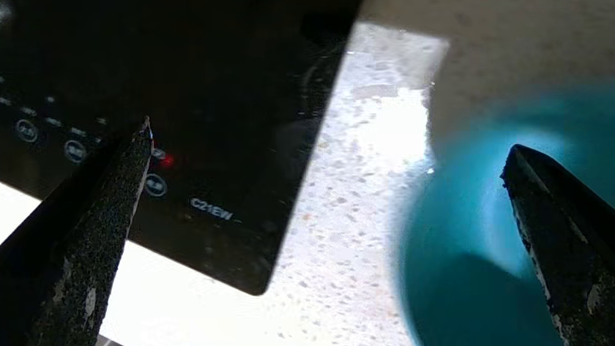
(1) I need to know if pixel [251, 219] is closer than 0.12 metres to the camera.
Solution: no
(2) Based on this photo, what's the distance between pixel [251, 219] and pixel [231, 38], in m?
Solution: 0.091 metres
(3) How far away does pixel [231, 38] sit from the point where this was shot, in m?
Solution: About 0.199 metres.
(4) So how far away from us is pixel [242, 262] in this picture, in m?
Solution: 0.256 metres or so.
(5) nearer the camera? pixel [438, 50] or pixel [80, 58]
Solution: pixel [438, 50]
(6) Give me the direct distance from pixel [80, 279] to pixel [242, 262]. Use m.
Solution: About 0.176 metres.
